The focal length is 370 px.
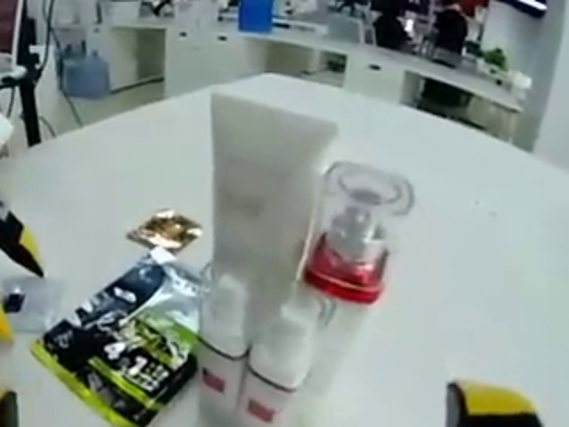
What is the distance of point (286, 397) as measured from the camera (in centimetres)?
16.2

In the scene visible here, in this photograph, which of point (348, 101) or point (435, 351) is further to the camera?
point (348, 101)

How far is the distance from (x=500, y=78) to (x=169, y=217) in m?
4.716

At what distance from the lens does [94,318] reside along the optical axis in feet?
0.843

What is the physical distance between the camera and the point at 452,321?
31.8cm

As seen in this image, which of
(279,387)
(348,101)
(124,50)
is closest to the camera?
(279,387)

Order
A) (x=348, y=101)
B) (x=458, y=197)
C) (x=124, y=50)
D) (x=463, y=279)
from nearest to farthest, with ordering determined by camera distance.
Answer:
(x=463, y=279), (x=458, y=197), (x=348, y=101), (x=124, y=50)

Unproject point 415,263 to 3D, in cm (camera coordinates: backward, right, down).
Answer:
(-39.0, 14.5, 5.3)

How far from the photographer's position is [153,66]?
345.8 centimetres

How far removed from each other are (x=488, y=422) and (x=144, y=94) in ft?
12.057

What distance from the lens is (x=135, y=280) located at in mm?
302

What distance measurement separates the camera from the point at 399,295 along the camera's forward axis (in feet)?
1.123

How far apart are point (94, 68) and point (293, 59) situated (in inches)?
72.69

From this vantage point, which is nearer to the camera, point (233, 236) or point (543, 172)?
point (233, 236)

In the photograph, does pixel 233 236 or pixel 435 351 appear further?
pixel 435 351

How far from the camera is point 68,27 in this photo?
10.558 feet

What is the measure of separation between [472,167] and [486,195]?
13.3 centimetres

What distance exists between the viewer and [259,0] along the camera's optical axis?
2630 mm

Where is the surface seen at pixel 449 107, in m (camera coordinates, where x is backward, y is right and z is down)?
(-2.769, 1.374, -0.866)

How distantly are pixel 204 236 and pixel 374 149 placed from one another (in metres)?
0.414

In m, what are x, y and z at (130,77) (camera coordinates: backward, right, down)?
(-3.333, -1.506, -1.395)

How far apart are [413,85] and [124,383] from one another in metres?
2.672

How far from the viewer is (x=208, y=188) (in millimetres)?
465
